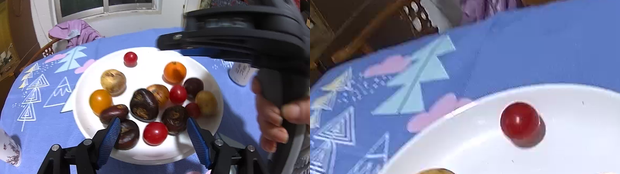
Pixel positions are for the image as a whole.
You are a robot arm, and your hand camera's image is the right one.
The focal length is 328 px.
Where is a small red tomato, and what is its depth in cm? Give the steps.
Position in the image: (518, 121)
Edge pixels: (502, 130), (537, 112)
Apparent size = √((537 - 502)² + (130 - 112)²) = 39 px
Real size ≈ 3.0 cm
Distance = focal length · real size / apparent size = 328 · 3.0 / 39 = 25.2 cm
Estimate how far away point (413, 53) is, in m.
0.47
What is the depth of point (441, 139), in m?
0.28
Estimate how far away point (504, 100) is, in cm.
27.2
